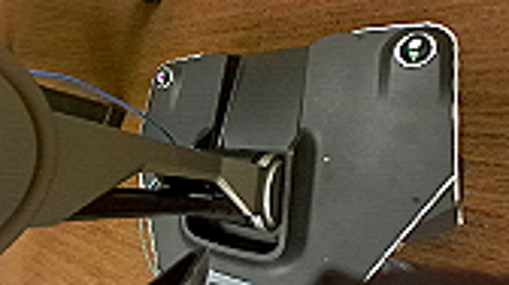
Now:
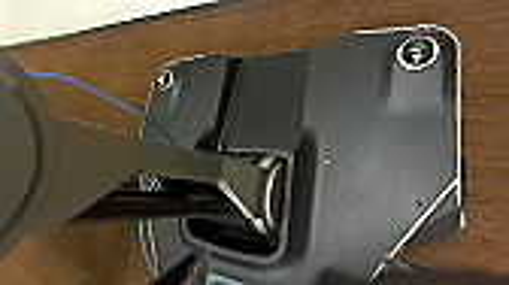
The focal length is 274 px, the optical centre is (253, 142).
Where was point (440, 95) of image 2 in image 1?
[438, 92]
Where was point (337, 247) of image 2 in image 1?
[336, 243]
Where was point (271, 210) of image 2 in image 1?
[270, 207]
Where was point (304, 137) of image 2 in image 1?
[304, 135]
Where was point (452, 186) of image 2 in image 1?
[450, 183]
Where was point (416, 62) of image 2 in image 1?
[413, 59]
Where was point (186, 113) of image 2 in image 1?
[185, 111]
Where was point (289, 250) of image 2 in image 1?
[288, 246]
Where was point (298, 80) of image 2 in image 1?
[297, 78]
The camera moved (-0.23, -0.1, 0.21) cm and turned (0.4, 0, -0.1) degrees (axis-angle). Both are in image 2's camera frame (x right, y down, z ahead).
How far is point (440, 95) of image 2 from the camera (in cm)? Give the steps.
Same point in image 1: (438, 92)
Lens distortion: small
Corrected for the turn = (438, 92) rotated by (-0.4, 0, 0.1) degrees = (438, 94)
Parallax in x = 438 - 440 = -2 px, too small to triangulate
Depth ≈ 40.0 cm
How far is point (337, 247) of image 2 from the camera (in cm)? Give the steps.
Same point in image 1: (336, 243)
Lens distortion: small
Corrected for the turn = (336, 243) rotated by (-0.4, 0, 0.1) degrees = (336, 245)
Parallax in y = 245 - 247 = -2 px, too small to triangulate
Depth ≈ 41.4 cm
